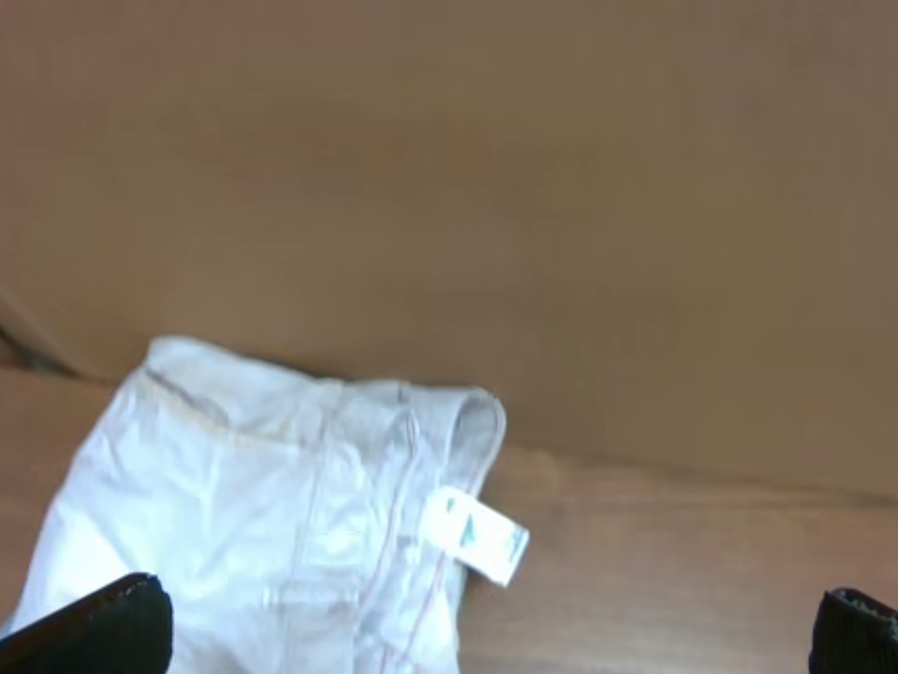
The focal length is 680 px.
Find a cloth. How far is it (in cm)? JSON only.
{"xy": [256, 469], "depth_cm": 43.8}
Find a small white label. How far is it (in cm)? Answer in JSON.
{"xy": [473, 531], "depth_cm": 44.3}
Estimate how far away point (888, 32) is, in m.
0.23
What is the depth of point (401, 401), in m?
0.46
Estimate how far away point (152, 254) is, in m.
0.39
